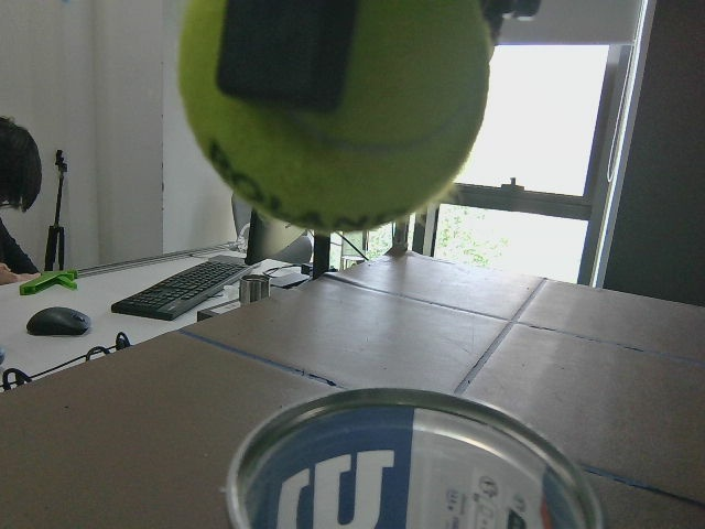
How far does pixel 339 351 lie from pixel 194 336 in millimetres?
207

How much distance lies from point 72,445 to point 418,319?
0.562 metres

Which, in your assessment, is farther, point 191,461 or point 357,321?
point 357,321

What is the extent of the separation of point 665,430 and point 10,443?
2.186 feet

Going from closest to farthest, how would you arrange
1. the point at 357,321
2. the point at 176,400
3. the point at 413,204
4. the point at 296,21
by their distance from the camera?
1. the point at 296,21
2. the point at 413,204
3. the point at 176,400
4. the point at 357,321

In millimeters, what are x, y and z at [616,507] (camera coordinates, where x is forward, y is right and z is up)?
(435, 225, -205)

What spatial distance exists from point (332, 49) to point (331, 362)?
0.568 metres

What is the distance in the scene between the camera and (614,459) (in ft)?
1.669

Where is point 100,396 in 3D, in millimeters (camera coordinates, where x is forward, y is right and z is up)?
(547, -270, -138)

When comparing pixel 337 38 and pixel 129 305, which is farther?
pixel 129 305

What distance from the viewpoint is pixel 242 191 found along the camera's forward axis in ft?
0.559

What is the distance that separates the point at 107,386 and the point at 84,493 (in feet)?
0.596

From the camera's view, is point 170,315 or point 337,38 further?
point 170,315

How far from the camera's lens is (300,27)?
0.469 feet

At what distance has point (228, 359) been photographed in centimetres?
65.9

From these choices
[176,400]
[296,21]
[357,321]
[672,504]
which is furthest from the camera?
[357,321]

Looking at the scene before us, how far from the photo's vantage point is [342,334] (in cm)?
77.8

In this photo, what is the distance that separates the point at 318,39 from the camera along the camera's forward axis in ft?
0.471

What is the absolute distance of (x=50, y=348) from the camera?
87.5 centimetres

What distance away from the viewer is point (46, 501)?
0.389 metres

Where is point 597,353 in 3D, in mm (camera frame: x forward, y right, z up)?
(793, 379, -133)

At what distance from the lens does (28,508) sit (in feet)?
1.247

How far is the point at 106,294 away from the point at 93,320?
0.164 metres
